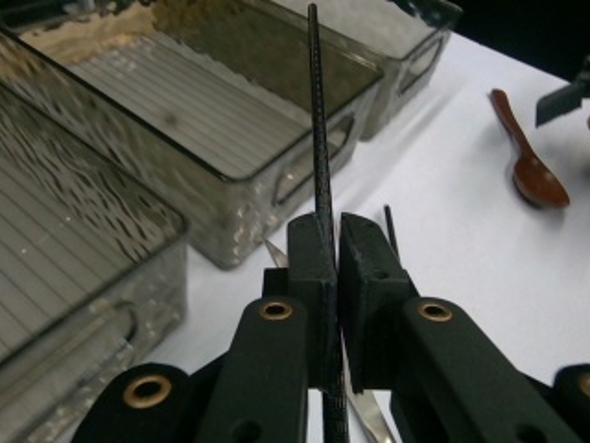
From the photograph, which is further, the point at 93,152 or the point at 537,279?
the point at 537,279

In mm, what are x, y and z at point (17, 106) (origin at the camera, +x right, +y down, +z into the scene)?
(-139, -58, 199)

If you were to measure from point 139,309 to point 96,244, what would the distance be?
3.50 inches

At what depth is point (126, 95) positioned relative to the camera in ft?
1.082

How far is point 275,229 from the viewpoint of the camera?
26.5 cm

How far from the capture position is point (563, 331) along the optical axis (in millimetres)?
256

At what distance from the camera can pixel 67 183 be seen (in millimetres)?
221

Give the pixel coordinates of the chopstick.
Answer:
(316, 139)

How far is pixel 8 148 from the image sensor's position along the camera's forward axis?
24.9 cm

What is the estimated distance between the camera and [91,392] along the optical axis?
0.174 m

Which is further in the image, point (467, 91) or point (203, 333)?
point (467, 91)

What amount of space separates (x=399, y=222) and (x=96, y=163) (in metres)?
0.201

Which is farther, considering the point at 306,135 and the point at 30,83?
the point at 30,83

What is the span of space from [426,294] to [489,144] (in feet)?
0.630

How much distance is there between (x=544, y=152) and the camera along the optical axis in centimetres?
38.0

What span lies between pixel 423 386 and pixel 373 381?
0.020 meters

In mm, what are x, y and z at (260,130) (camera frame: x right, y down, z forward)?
(-28, -75, 328)

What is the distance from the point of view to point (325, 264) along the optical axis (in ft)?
0.274
